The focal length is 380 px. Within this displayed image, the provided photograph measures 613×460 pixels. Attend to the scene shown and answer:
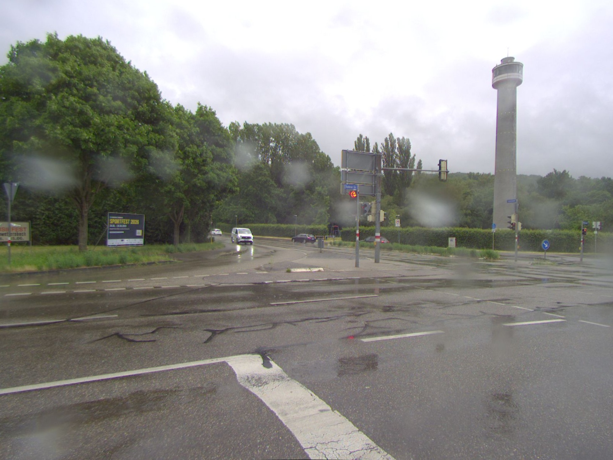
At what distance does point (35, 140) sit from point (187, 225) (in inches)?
918

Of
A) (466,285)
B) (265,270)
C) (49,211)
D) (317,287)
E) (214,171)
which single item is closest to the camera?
(317,287)

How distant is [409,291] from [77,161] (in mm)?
20069

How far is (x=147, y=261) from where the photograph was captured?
59.2 ft

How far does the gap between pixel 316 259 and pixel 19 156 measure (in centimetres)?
1546

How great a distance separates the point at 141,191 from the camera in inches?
1079

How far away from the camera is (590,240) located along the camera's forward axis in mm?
48264

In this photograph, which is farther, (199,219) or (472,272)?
(199,219)

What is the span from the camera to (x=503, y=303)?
825 cm

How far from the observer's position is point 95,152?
1821cm

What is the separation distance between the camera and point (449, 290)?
10138mm

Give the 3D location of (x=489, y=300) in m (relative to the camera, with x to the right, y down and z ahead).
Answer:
(4.22, 1.56, 8.68)

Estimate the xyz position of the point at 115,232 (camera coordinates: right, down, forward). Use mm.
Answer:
(-13003, 154, 25671)

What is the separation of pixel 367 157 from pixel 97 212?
31.2 metres

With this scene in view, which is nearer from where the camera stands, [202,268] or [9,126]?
[202,268]

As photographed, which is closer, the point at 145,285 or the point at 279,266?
the point at 145,285

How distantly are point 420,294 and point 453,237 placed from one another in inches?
1764

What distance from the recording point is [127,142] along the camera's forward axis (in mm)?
19579

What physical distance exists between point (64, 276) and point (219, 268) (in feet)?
19.0

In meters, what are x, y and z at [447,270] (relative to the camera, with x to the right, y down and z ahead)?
(6.10, 1.67, 16.27)

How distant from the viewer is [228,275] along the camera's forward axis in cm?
1280

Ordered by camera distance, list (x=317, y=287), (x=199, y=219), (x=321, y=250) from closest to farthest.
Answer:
(x=317, y=287) → (x=321, y=250) → (x=199, y=219)

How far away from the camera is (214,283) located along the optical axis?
36.9 feet
